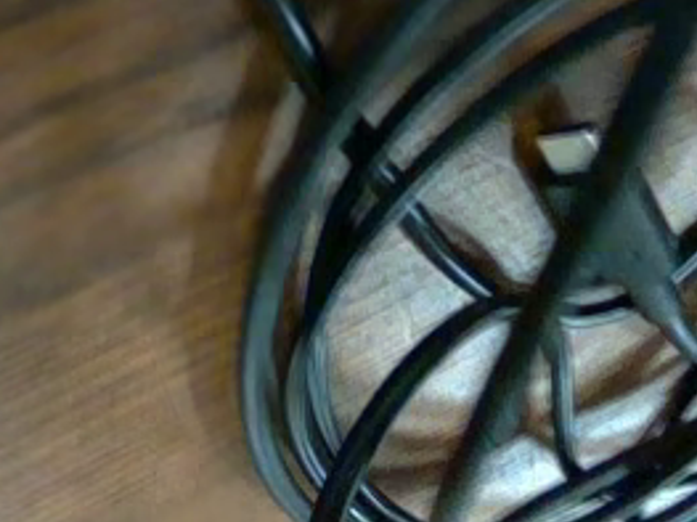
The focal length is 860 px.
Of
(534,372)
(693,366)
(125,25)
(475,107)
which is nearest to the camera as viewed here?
(125,25)

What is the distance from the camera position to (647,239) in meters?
0.129

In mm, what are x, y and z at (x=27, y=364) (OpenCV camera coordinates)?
(-36, 11, 94)

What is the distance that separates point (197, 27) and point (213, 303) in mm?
33

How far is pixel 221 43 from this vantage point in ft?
0.280

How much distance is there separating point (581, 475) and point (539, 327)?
1.83 inches

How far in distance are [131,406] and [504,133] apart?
57mm

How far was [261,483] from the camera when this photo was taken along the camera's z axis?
0.402 feet

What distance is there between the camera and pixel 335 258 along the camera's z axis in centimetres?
10.4

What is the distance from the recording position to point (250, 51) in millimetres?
87

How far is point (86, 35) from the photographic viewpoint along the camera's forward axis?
7.9 centimetres

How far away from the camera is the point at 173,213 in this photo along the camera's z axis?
9.3 centimetres

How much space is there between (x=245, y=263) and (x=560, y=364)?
0.202ft

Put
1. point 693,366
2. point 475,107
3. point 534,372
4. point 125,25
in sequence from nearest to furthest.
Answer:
point 125,25 → point 475,107 → point 534,372 → point 693,366

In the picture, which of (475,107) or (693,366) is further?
(693,366)

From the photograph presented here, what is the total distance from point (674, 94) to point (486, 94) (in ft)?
0.115

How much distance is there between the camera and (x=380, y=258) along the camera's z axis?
11.0cm

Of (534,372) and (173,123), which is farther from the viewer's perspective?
(534,372)

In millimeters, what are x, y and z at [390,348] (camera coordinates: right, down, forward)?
(6, 12, 121)

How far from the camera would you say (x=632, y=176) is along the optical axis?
0.403 feet

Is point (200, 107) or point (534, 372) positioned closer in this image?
point (200, 107)

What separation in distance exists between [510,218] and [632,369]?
52mm

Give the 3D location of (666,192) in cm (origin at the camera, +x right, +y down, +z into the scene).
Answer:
(4.8, -1.0, 13.2)
